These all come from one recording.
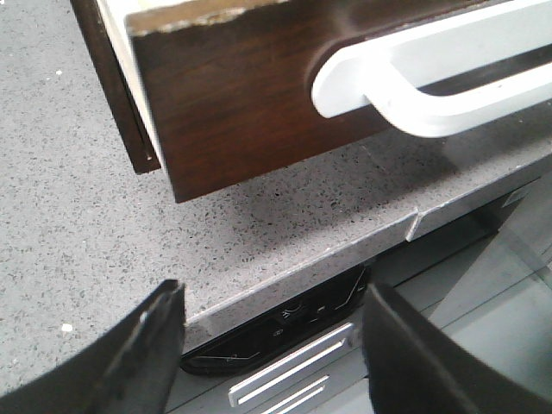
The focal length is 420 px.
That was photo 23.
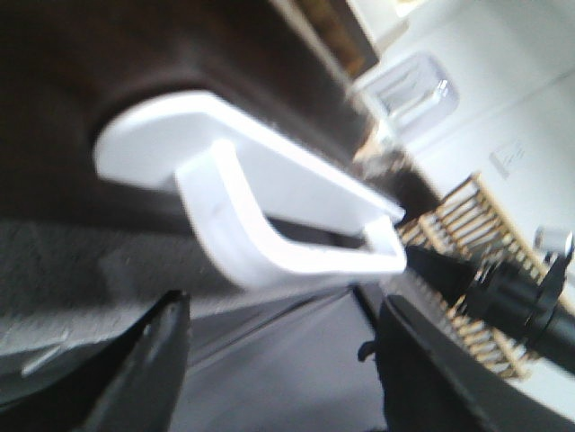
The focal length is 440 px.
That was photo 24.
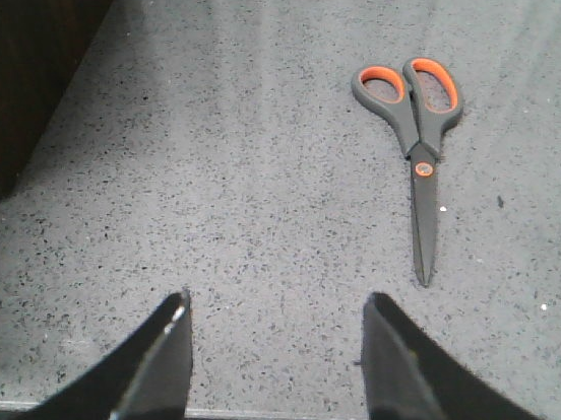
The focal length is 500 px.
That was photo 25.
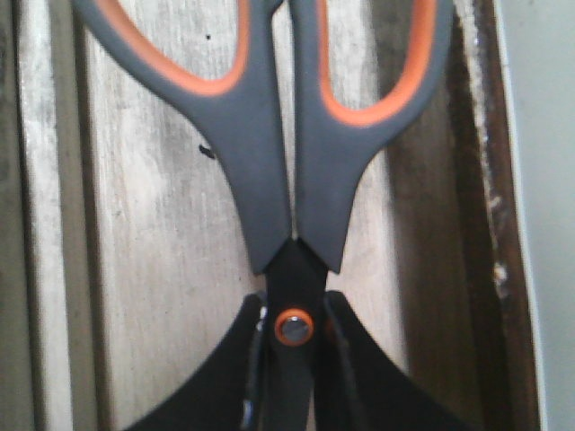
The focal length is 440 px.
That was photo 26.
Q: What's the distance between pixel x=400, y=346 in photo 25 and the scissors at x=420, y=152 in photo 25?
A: 9.9 inches
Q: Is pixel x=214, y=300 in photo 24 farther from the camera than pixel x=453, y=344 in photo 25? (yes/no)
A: yes
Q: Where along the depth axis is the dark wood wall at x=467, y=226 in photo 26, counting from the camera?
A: 4.7 inches
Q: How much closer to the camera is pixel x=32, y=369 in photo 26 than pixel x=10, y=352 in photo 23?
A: 4.7 inches
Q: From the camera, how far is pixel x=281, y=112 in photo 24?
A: 4.2 inches
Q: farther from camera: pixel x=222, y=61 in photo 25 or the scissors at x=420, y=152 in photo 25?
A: pixel x=222, y=61 in photo 25
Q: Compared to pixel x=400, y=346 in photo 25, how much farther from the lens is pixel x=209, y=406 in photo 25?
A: 5.5 inches
